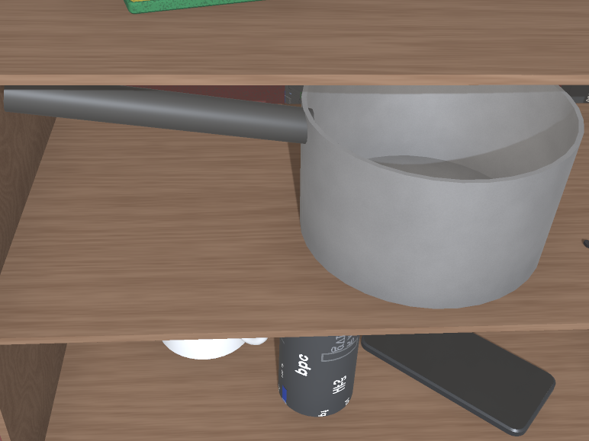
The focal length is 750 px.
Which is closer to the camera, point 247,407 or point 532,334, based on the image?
point 247,407

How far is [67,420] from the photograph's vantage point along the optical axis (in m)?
0.576

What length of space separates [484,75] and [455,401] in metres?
0.337

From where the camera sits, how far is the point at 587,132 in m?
0.620

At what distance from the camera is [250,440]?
0.567 m

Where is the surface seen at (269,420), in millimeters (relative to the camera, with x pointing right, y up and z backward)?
(-19, -155, -582)

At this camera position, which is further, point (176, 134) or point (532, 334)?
point (532, 334)

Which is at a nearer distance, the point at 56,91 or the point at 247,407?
the point at 56,91

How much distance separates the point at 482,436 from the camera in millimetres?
576

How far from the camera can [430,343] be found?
2.096ft

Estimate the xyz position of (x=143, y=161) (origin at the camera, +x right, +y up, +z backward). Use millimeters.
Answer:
(-114, 44, -564)

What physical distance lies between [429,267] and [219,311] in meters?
0.125

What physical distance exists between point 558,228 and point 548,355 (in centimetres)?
17.2

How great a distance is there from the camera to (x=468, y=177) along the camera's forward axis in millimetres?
555

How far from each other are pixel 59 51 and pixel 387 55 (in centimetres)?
15.1

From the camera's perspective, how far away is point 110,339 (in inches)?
16.86

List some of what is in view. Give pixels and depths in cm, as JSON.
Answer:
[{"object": "pot", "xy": [375, 203], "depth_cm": 41.5}, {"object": "phone", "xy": [470, 375], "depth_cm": 61.3}]

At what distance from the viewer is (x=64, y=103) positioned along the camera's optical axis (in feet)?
1.339
